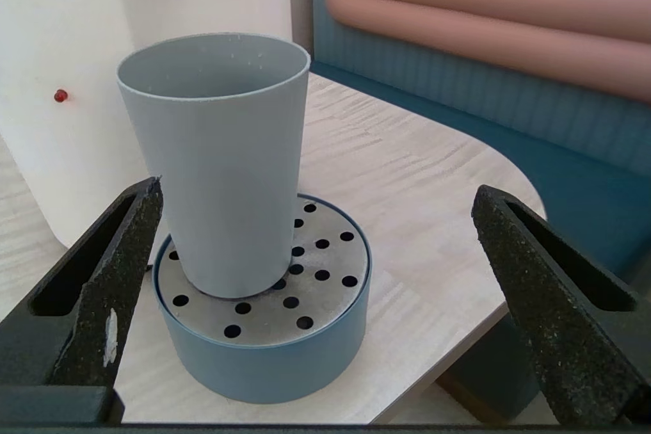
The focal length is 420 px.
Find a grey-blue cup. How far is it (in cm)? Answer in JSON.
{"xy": [212, 86], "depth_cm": 20.2}
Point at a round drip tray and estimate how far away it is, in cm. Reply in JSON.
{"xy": [267, 345], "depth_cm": 19.1}
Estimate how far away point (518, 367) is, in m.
0.65
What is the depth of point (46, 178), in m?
0.26
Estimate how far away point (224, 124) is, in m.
0.15
